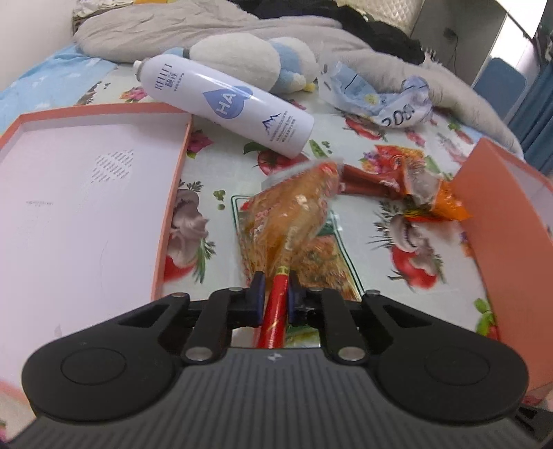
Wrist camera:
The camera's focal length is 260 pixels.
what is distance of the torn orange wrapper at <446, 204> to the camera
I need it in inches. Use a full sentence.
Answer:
The torn orange wrapper at <446, 204> lies at roughly 10.8 inches from the camera.
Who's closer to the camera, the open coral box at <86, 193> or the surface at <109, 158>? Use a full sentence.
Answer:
Of the open coral box at <86, 193> and the surface at <109, 158>, the one in front from the camera's view is the open coral box at <86, 193>.
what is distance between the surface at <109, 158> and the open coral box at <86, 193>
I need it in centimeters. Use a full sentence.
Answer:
The actual distance between the surface at <109, 158> and the open coral box at <86, 193> is close to 5.7 centimeters.
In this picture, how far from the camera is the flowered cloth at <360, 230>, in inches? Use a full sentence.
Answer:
The camera is separated from the flowered cloth at <360, 230> by 10.6 inches.
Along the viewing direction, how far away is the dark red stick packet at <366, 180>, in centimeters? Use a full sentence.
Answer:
From where the picture was taken, the dark red stick packet at <366, 180> is about 29.0 centimeters away.
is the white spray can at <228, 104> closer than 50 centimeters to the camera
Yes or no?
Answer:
Yes.
